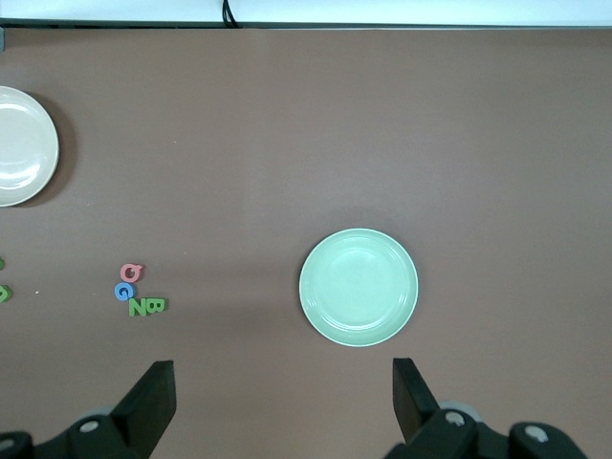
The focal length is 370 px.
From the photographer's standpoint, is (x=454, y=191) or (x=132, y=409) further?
(x=454, y=191)

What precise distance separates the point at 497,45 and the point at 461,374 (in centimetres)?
57.2

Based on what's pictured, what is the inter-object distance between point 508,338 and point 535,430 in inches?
24.97

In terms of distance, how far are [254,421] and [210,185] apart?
418 mm

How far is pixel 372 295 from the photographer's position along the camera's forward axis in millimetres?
634

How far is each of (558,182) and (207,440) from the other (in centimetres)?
76.1

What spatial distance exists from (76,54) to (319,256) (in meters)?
0.541

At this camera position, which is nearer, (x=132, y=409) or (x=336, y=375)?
(x=132, y=409)

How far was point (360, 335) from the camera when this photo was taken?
628 mm

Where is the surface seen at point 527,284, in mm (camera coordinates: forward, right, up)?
(639, 381, -93)

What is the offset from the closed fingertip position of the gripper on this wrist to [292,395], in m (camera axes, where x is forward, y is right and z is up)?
(0.479, -0.017, -0.227)

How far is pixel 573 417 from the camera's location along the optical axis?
0.645 meters

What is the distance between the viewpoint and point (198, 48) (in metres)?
0.627

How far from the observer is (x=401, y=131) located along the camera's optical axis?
632 mm

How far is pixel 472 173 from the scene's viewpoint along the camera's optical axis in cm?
63.4

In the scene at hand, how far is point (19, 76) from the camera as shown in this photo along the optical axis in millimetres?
626

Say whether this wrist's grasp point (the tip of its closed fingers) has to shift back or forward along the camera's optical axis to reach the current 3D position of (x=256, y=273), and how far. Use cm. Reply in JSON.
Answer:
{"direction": "forward", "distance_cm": 47.3}

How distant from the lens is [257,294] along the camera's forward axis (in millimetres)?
638

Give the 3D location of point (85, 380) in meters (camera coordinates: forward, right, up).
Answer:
(0.641, -0.390, -0.261)

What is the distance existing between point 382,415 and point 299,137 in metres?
0.505

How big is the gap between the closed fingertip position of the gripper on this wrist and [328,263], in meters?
0.471

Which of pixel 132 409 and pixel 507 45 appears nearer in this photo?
pixel 132 409

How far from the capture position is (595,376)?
64.4 centimetres

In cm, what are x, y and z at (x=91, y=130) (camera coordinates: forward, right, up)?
(63.0, -37.2, 17.3)

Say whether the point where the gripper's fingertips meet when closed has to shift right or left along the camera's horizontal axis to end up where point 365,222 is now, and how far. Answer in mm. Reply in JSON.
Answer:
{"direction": "right", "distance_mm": 109}
